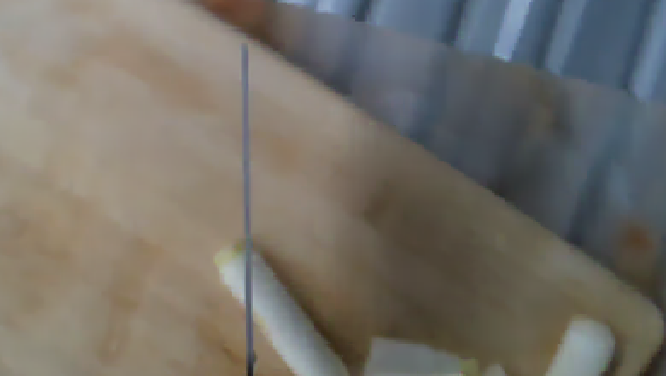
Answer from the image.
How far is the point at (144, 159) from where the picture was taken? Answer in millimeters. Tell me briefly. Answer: The point at (144, 159) has a depth from the camera of 324 mm.
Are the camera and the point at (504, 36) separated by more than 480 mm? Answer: nope
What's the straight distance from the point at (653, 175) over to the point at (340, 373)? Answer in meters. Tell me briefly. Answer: The point at (653, 175) and the point at (340, 373) are 0.165 m apart.
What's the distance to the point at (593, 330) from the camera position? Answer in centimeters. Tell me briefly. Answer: The point at (593, 330) is at a depth of 33.3 cm.
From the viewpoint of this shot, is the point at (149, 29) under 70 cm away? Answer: yep
